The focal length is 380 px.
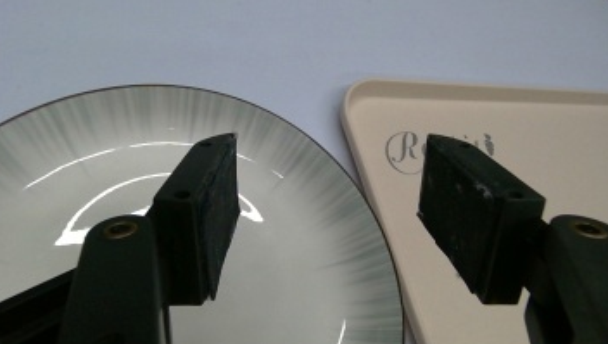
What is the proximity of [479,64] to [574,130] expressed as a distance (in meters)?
0.101

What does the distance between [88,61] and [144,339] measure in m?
0.194

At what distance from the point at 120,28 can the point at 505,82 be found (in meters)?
0.310

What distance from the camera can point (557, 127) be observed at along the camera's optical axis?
12.56 inches

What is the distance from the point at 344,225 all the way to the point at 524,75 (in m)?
0.281

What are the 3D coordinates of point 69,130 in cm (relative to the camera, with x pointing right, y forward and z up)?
(-9.9, 15.8, 1.8)

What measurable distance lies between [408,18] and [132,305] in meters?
0.334

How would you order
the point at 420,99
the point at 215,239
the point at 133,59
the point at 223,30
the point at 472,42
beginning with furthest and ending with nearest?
1. the point at 472,42
2. the point at 420,99
3. the point at 223,30
4. the point at 133,59
5. the point at 215,239

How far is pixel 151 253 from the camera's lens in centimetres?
6.4

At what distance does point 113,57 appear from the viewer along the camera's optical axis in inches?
8.03

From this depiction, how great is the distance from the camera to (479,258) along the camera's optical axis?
82 mm

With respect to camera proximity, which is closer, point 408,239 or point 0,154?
point 0,154

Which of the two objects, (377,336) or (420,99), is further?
(420,99)

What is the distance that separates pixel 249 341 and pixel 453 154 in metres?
0.118

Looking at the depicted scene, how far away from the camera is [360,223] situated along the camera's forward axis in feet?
0.583

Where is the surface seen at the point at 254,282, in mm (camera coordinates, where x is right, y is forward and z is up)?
(-23, 173, -51)

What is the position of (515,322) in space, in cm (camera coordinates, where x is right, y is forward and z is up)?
(11.6, 20.6, -8.2)

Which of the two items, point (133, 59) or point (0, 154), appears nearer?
point (0, 154)

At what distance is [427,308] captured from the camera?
192mm

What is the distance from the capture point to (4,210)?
148 mm

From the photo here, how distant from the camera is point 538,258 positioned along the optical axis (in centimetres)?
7.5

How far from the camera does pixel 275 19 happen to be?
26.4 centimetres

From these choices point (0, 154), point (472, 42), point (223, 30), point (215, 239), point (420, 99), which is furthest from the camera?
point (472, 42)
